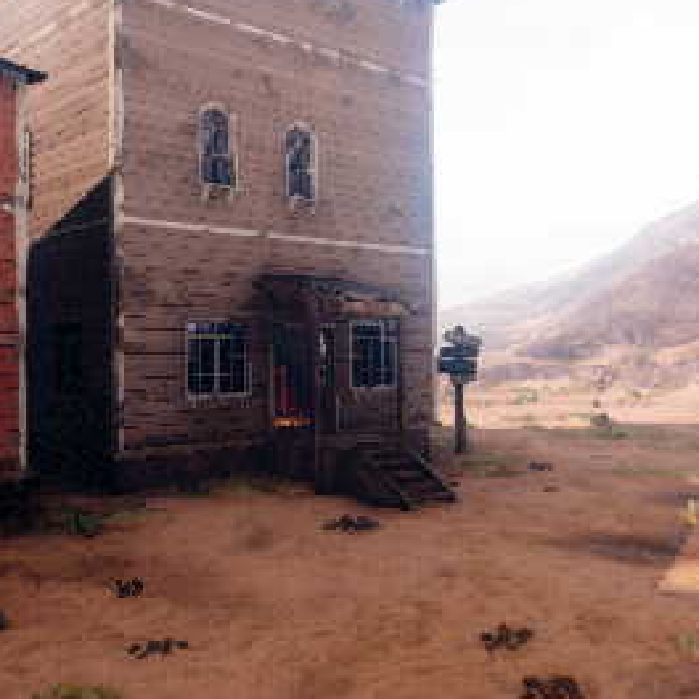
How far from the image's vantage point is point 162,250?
50.6 feet

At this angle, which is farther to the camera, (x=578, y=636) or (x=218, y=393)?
(x=218, y=393)

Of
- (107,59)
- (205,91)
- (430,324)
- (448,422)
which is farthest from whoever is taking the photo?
(448,422)

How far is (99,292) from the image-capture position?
1528 centimetres

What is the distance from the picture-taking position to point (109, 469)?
15.3 metres

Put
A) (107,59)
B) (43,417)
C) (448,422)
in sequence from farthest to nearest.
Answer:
(448,422), (43,417), (107,59)

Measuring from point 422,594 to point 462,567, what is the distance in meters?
1.21

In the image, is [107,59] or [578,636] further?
[107,59]

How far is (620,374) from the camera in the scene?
49202 mm

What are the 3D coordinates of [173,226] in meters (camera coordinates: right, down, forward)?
(-3.15, -2.23, 15.56)

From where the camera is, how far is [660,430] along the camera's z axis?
1063 inches

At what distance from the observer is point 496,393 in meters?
50.6

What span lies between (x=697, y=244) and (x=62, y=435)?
52333 mm

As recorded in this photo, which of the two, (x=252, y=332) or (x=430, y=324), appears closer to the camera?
(x=252, y=332)

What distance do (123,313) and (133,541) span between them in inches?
188

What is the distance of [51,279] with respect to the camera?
16847 mm

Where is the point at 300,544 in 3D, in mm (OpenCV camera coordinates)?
(-659, 2739, 12011)

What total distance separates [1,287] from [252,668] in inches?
318

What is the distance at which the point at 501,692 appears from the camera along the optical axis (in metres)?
6.65

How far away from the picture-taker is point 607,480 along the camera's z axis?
56.9 feet

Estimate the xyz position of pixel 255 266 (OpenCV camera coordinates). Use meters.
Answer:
(-1.80, -1.64, 16.76)

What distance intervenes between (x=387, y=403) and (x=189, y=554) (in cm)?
861

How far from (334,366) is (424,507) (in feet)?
14.3
